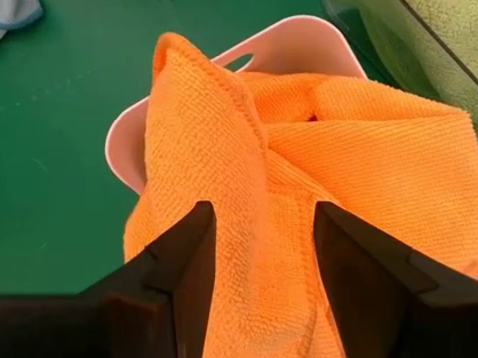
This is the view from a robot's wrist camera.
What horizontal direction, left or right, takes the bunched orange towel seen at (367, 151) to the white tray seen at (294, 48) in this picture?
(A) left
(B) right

A

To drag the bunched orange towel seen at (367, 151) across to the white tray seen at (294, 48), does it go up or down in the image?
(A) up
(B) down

A

